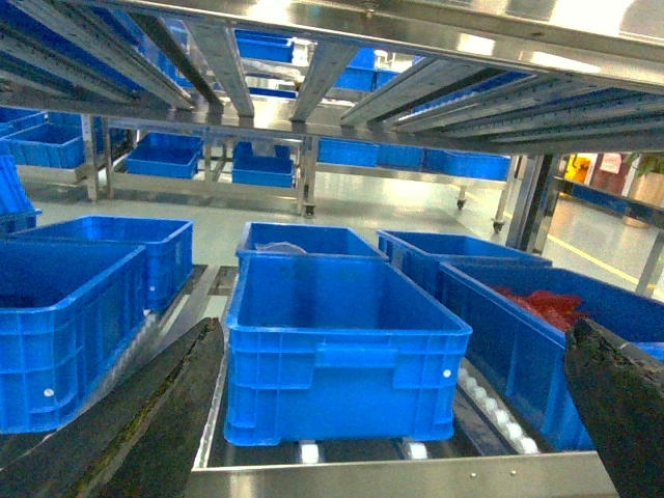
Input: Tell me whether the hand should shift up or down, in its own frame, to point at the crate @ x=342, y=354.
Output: down
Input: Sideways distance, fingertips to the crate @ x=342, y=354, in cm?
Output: left by 1.1 cm
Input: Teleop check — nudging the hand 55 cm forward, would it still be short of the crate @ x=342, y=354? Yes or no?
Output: no
